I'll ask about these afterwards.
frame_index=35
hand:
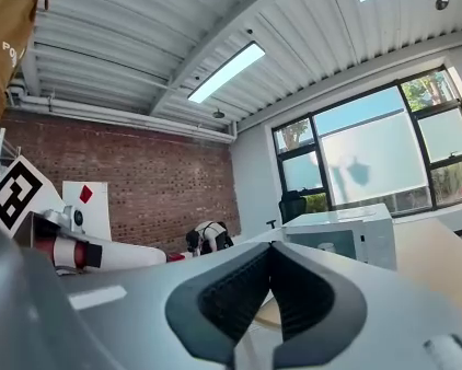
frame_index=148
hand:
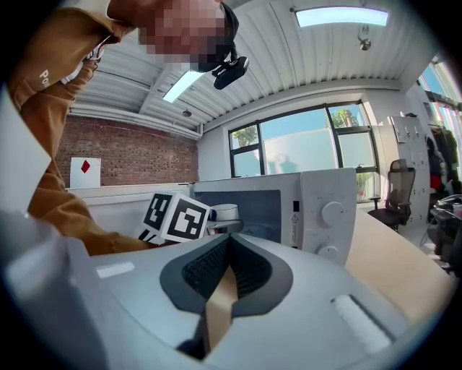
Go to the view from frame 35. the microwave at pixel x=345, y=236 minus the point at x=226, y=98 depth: -7.1 ft
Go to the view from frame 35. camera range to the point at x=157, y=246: 9.2 ft
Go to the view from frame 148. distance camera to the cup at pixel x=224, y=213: 0.8 ft
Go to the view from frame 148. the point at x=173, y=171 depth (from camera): 9.2 ft
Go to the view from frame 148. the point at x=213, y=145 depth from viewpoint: 10.0 ft
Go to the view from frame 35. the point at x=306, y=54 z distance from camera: 5.3 ft
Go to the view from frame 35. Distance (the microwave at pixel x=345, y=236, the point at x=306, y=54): 7.5 ft
